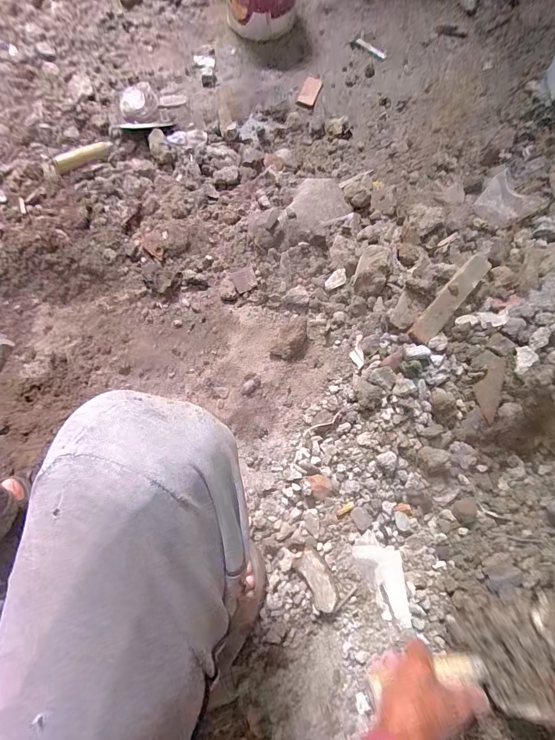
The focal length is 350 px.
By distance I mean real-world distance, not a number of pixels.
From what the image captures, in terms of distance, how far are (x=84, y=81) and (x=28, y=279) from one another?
0.619 meters

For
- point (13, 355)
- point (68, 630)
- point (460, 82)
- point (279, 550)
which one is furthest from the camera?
point (460, 82)

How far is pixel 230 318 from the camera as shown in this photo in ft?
2.088

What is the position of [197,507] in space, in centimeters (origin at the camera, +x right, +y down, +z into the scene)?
(-4.4, 7.6, 19.5)

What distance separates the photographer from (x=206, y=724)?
0.453 metres

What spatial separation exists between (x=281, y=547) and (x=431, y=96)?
106.0cm

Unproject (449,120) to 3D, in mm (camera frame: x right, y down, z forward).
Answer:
(406, -590, 835)

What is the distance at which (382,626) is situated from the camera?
1.564 feet

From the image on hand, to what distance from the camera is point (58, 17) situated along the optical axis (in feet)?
3.386

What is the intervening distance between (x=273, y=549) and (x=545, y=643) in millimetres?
332

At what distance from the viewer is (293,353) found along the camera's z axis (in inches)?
23.86

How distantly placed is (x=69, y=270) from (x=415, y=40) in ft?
3.401

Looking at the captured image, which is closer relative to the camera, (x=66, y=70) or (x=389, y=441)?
(x=389, y=441)

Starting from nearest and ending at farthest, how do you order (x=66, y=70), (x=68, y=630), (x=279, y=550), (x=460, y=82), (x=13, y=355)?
(x=68, y=630) → (x=279, y=550) → (x=13, y=355) → (x=460, y=82) → (x=66, y=70)

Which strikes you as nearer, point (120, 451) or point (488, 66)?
point (120, 451)

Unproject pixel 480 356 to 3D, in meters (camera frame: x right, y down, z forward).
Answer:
(0.316, -0.020, 0.550)

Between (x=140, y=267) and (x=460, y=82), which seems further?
(x=460, y=82)

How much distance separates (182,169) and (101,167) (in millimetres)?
185

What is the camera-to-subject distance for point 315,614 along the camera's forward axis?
48.8cm

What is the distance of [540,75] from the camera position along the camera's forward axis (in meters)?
0.847

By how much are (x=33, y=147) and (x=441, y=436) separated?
3.509 feet

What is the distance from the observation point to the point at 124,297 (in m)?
0.666

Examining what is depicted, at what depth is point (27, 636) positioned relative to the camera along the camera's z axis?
188 millimetres
